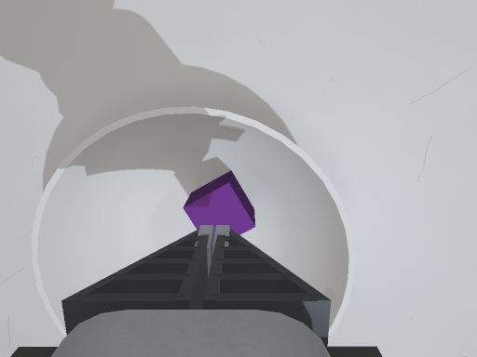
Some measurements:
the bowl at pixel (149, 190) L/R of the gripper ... left
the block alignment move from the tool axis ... 0.1 centimetres right, then 0.5 centimetres up
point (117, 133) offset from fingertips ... 4.7 centimetres left, then 4.4 centimetres up, then 2.9 centimetres forward
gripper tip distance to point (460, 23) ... 18.0 centimetres
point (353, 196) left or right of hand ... right
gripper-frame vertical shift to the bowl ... 0.4 centimetres up
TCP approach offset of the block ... 3.9 centimetres
